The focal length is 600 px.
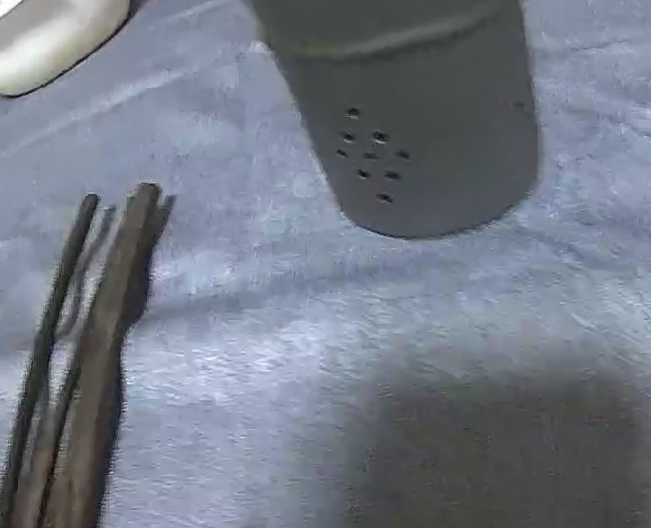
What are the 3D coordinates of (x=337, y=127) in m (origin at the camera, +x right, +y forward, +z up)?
(0.003, 0.165, 0.038)

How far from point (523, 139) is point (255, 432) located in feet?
0.376

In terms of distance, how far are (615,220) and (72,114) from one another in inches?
13.31

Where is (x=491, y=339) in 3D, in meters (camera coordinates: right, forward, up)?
(0.044, 0.155, -0.019)

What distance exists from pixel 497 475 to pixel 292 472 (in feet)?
0.174

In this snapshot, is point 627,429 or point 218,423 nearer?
point 627,429

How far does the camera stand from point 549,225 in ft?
0.572

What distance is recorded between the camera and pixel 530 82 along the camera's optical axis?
6.39 inches

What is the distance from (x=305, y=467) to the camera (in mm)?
148

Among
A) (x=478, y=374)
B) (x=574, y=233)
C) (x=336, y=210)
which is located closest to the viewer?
(x=478, y=374)

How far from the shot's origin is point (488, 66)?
0.472 feet

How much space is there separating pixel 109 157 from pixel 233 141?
0.270 ft

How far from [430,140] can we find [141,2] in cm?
45.5

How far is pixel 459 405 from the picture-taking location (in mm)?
145

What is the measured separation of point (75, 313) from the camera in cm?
22.3

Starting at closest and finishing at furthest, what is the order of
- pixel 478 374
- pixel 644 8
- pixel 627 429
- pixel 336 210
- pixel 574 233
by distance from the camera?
pixel 627 429 → pixel 478 374 → pixel 574 233 → pixel 336 210 → pixel 644 8

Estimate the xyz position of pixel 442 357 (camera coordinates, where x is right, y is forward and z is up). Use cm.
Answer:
(3.1, 15.6, -2.4)

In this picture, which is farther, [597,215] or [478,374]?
[597,215]

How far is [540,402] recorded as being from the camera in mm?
139

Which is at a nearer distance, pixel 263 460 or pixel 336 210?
pixel 263 460

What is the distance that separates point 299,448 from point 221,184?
128 millimetres

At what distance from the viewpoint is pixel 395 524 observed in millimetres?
131

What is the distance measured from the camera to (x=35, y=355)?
21.0 centimetres
